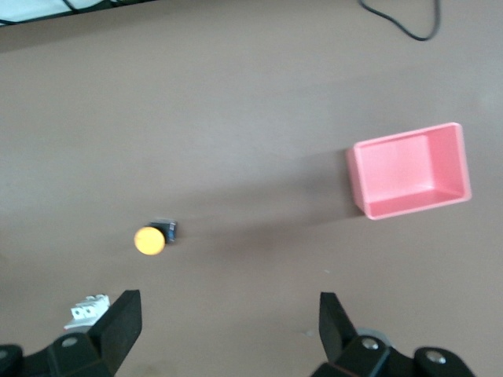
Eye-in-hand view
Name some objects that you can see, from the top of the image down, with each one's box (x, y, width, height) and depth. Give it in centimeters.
1. pink plastic box: [347, 123, 125, 97]; 48.5 cm
2. yellow push button: [134, 227, 32, 28]; 41.7 cm
3. white plastic connector: [64, 295, 46, 36]; 47.8 cm

